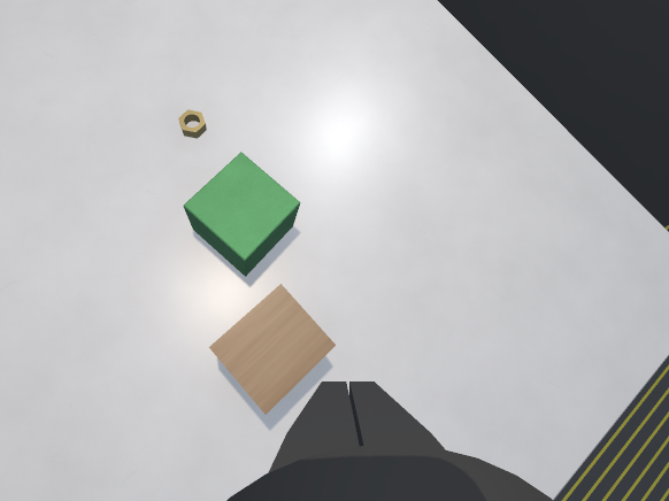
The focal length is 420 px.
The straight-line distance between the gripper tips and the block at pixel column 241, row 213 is 17.3 cm.
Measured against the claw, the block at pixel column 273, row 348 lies left.
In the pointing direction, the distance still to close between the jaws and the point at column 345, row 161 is 24.8 cm.
